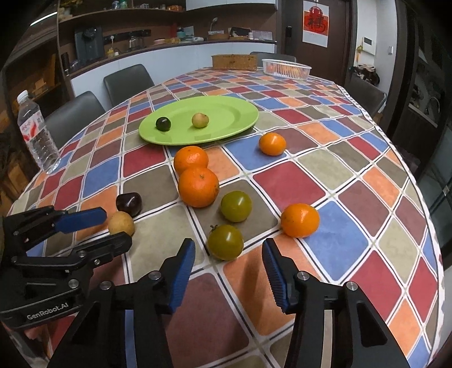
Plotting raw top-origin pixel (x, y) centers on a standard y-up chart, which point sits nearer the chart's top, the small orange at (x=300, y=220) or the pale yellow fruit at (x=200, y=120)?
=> The small orange.
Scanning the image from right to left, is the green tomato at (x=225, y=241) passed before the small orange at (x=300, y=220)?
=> No.
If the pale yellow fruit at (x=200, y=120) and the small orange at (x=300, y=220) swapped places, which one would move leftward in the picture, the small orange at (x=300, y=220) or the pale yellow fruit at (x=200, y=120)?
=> The small orange.
